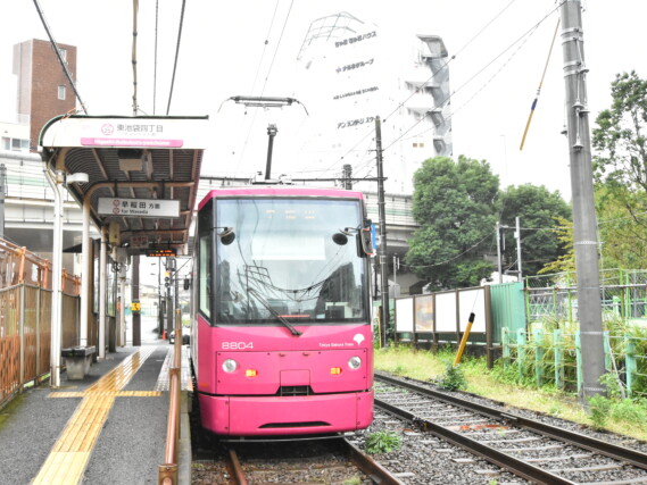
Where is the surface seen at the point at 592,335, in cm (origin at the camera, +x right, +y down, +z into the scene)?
(419, 145, 1071)

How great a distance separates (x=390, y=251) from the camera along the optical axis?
186 ft

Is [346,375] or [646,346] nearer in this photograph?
[346,375]

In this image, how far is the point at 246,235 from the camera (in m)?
7.86

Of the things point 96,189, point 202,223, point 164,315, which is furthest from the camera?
point 164,315

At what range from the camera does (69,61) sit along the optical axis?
2336 inches

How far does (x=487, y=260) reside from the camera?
5453 cm

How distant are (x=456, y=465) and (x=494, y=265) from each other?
47.0 metres

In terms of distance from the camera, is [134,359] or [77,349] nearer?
[77,349]

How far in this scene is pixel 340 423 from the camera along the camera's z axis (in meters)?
7.50

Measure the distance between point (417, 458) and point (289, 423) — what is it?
1550 millimetres

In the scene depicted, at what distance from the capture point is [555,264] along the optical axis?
42302mm

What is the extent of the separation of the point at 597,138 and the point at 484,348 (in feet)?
46.8

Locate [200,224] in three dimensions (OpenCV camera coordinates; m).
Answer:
(-1.53, -0.23, 8.44)

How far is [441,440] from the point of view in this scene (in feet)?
28.9

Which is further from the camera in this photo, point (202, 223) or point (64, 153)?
point (64, 153)

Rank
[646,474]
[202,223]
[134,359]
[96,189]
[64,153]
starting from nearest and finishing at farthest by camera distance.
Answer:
1. [646,474]
2. [202,223]
3. [64,153]
4. [96,189]
5. [134,359]

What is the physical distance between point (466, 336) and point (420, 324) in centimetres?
572

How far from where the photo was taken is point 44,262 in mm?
11621

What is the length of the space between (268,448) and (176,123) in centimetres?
453

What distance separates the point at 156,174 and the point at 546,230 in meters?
46.1

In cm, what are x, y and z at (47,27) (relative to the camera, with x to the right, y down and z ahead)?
(-380, -295, 929)

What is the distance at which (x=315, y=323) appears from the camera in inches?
302
